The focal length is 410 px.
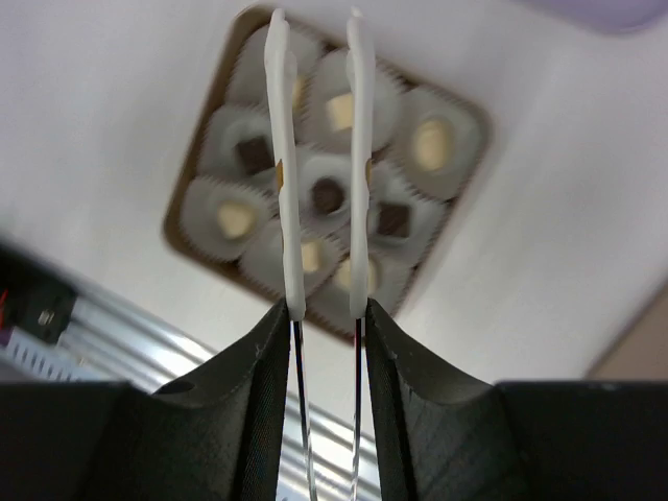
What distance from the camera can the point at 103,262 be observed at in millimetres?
381

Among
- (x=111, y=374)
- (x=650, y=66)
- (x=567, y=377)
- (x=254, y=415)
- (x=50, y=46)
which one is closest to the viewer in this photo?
(x=254, y=415)

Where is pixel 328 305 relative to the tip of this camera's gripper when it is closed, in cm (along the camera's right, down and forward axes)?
(-0.1, 2.1, 17.4)

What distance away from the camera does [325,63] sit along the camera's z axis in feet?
0.93

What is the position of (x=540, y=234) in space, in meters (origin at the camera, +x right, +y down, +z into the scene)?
(0.157, -0.013, 0.306)

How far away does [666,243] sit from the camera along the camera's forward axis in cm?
29.2

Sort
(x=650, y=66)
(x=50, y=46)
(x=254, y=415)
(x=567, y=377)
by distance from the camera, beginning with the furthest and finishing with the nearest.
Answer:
(x=50, y=46), (x=567, y=377), (x=650, y=66), (x=254, y=415)

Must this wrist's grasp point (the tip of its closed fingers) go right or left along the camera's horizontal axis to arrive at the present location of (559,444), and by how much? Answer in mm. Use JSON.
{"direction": "right", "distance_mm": 19}

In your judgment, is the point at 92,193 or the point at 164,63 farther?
the point at 92,193

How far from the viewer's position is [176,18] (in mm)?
322

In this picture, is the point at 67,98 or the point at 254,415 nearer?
the point at 254,415

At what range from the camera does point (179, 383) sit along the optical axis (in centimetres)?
7.7

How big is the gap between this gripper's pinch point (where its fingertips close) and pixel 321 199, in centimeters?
17.8

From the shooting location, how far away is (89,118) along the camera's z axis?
0.35m

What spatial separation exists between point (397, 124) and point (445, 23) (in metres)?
0.08

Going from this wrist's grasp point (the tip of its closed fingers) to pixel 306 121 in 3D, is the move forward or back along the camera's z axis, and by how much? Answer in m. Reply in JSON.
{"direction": "forward", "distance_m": 0.147}

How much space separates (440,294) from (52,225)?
362mm

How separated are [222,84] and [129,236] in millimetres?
171

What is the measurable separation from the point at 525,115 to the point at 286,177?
0.770 feet

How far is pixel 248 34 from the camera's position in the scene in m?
0.28

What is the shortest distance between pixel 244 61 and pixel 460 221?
202 mm

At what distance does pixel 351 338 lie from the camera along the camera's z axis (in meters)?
0.31

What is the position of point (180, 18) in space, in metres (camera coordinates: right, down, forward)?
(-0.122, -0.187, 0.322)

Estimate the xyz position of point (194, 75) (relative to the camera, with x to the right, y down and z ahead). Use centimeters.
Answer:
(-11.2, -14.4, 32.9)

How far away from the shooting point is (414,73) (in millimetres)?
299

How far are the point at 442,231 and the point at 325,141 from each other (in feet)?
0.37
